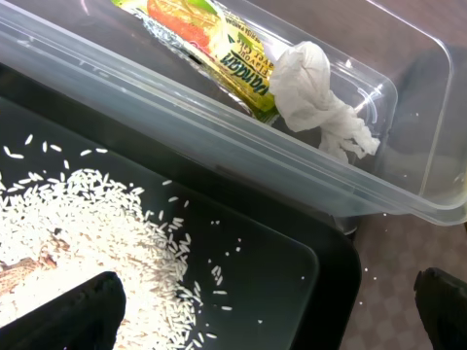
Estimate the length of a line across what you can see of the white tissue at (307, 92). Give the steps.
Actual size ≈ 8.9 cm
Endpoints: (282, 52), (348, 157)
Apparent size = √((348 − 282)² + (157 − 52)²) = 124 px
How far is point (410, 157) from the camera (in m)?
0.200
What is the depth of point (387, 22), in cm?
20.3
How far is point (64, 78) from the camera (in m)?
0.153
